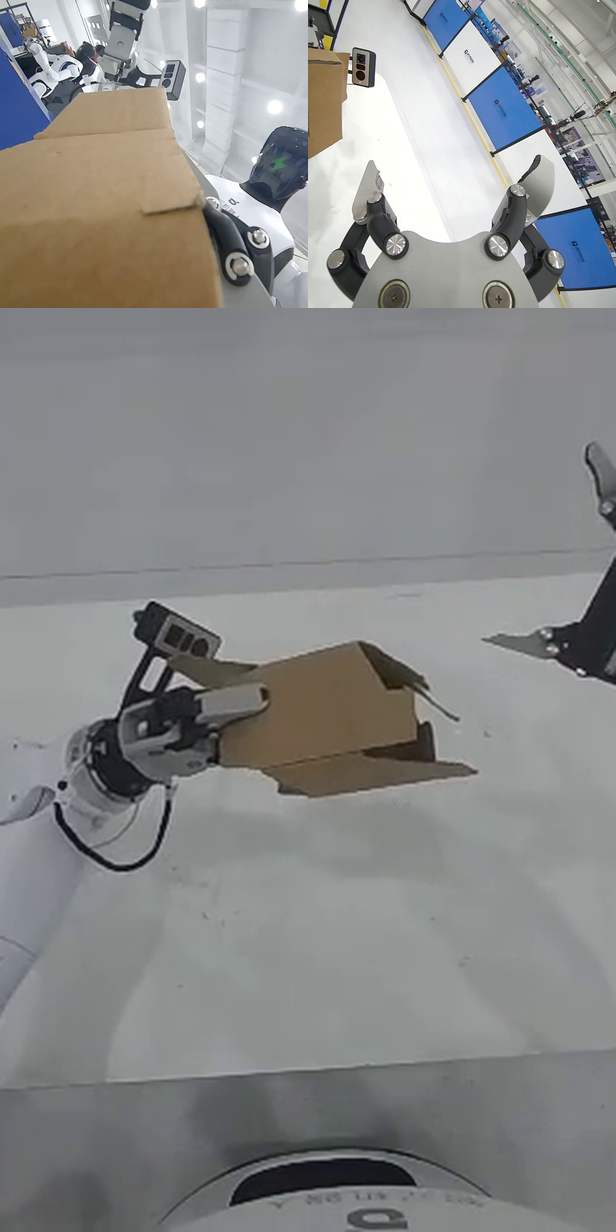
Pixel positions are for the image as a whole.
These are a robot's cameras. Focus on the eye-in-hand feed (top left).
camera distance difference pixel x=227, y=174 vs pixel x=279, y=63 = 3.2 m.
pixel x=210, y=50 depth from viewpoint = 4.7 m.
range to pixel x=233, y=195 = 0.4 m.
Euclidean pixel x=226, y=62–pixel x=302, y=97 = 2.1 m.
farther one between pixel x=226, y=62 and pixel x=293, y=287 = Pixel x=226, y=62.
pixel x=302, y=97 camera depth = 3.7 m.
